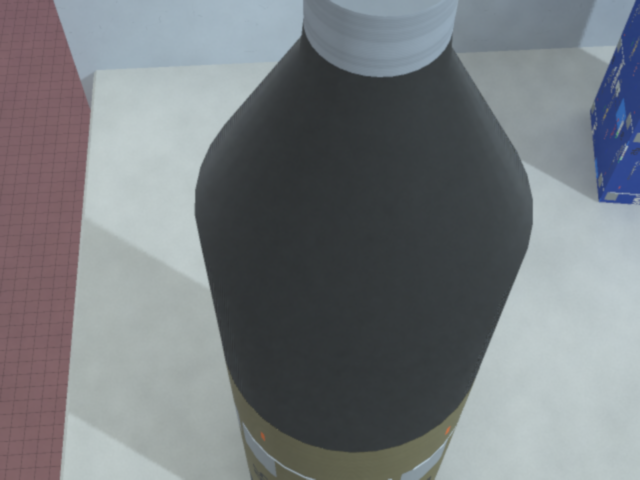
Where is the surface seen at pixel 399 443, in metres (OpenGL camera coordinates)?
(0.025, -0.063, -0.275)

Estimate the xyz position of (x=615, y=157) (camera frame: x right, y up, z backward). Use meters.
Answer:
(0.160, 0.045, -0.482)

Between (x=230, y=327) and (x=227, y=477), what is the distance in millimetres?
209

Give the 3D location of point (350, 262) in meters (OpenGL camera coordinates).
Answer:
(0.007, -0.005, -0.197)

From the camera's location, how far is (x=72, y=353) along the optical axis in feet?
1.512

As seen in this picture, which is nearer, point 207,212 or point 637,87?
point 207,212

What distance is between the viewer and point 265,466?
331mm

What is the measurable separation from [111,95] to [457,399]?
1.158 feet

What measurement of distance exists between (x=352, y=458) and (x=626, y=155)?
26.8 centimetres

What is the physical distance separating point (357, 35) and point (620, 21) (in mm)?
442

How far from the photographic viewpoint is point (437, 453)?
0.319 meters

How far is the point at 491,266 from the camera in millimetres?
211

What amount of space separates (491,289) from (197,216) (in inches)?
2.98

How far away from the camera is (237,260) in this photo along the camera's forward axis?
0.212 m

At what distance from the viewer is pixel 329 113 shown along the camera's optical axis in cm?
18.1

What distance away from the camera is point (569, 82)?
55.6cm

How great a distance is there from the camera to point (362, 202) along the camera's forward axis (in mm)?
189

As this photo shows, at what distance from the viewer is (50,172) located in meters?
1.600

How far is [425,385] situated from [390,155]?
0.079m

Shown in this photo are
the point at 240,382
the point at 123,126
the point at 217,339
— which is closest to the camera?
the point at 240,382

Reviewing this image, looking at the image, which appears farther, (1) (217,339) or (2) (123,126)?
(2) (123,126)

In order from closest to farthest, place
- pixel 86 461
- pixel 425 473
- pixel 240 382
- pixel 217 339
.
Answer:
pixel 240 382 < pixel 425 473 < pixel 86 461 < pixel 217 339
